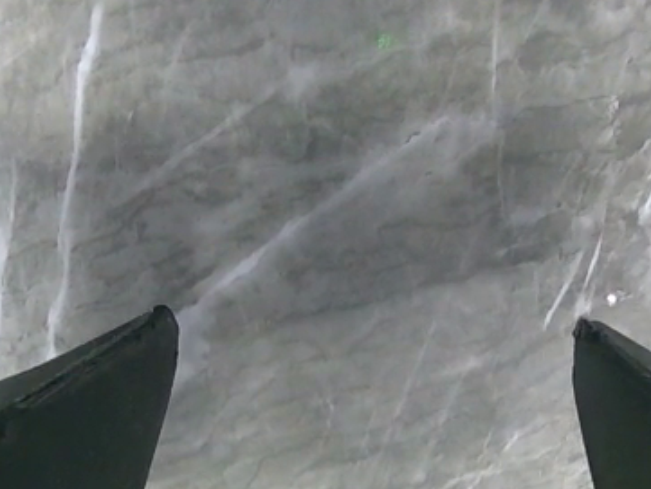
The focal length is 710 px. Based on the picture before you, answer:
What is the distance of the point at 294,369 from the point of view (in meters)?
0.181

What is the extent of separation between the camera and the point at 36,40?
139mm

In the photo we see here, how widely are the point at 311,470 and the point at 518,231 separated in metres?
0.086

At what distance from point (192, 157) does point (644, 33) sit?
114mm

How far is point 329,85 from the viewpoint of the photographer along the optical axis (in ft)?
0.509

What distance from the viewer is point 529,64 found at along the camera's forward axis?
0.164 metres

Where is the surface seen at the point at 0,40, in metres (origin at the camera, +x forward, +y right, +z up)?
(0.137, -0.060, 0.038)

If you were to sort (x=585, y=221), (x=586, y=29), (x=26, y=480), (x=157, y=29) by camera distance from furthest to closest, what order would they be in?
(x=585, y=221) > (x=586, y=29) > (x=157, y=29) > (x=26, y=480)

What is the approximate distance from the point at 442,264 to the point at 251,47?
2.82 inches

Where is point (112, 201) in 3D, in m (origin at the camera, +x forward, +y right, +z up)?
(0.154, -0.044, 0.009)

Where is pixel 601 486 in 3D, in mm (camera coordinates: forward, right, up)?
(125, 51, -45)

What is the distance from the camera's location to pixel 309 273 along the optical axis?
0.563 ft

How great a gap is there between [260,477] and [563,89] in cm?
12.8

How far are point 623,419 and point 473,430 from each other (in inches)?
3.79

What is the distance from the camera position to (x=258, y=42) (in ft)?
0.486

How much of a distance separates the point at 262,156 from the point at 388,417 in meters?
0.083

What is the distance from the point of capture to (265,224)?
0.538 ft

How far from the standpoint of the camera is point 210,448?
0.603 ft

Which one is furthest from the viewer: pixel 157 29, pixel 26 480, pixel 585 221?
pixel 585 221

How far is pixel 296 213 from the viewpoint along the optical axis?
16.5 centimetres

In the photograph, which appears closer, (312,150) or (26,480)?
(26,480)

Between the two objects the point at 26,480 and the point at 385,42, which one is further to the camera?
the point at 385,42

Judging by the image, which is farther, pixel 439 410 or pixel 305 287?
pixel 439 410
